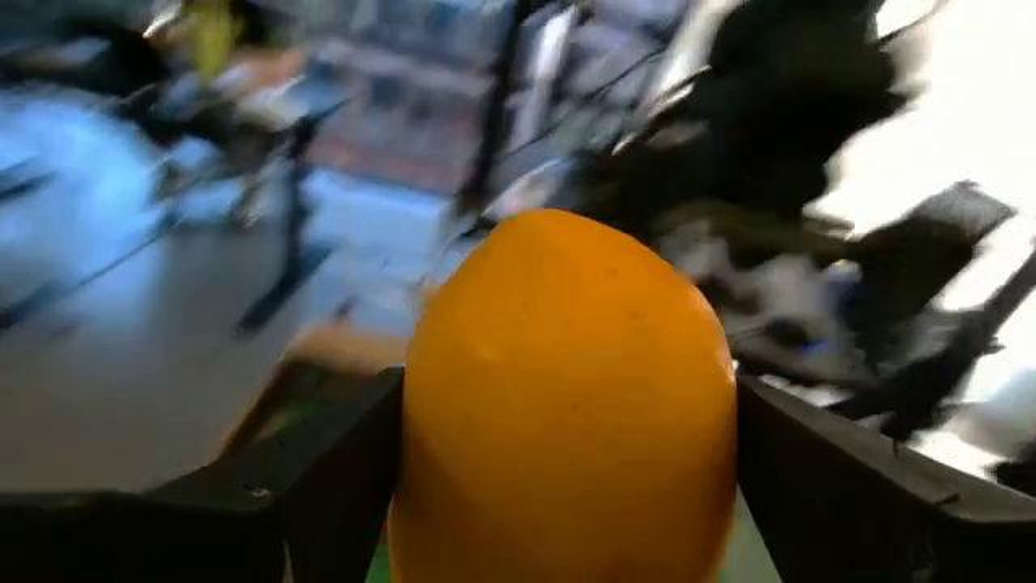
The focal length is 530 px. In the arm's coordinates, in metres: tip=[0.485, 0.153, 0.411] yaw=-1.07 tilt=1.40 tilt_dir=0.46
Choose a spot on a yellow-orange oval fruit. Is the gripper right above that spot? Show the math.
Yellow-orange oval fruit: pixel (570, 415)
Spot straight below the gripper: (571, 387)
Error right in the picture ≈ -0.006 m
Error up in the picture ≈ -0.024 m
Picture right, in the arm's axes = (cos(yaw), sin(yaw)) = (cos(-1.07), sin(-1.07)) = (0.480, -0.877)
Picture up, in the arm's axes = (-sin(yaw), cos(yaw)) = (0.877, 0.480)
Move = error right × picture right + error up × picture up = -0.006 × (0.480, -0.877) + (-0.024) × (0.877, 0.480) = (-0.024, -0.006) m
Goal = tip + move = (0.485, 0.153) + (-0.024, -0.006) = (0.461, 0.147) m
Length of the move = √((-0.024)² + (-0.006)²) = 0.025 m
Lined up (within 0.02 m)? 0.025 ≥ 0.02, so no
